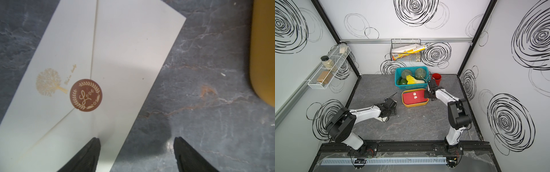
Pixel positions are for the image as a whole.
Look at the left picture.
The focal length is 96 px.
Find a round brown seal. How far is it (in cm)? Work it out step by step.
Position in the image: (86, 95)
Endpoints: (71, 89), (100, 102)
Size in the image = √((100 − 71)² + (102 − 89)²) = 32 px
Physical size ≈ 3.0 cm
Depth = focal length × physical size / size in the image = 96 × 3.0 / 32 = 9.0 cm
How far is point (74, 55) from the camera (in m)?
0.090
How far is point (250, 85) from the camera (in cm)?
10.8
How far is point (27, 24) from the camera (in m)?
0.085
